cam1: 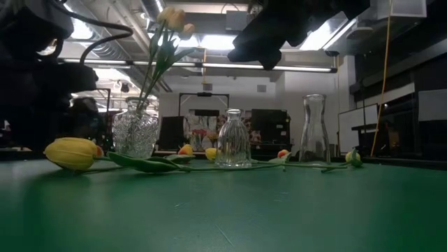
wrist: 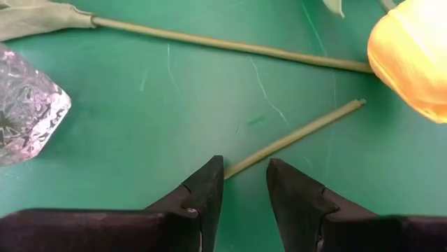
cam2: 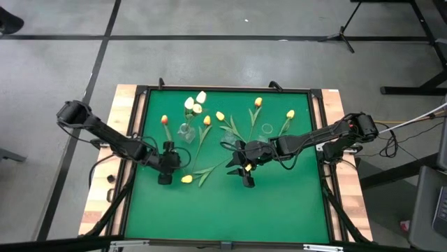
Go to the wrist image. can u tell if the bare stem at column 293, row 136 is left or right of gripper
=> Right.
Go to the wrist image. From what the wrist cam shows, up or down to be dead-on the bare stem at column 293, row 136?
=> Up.
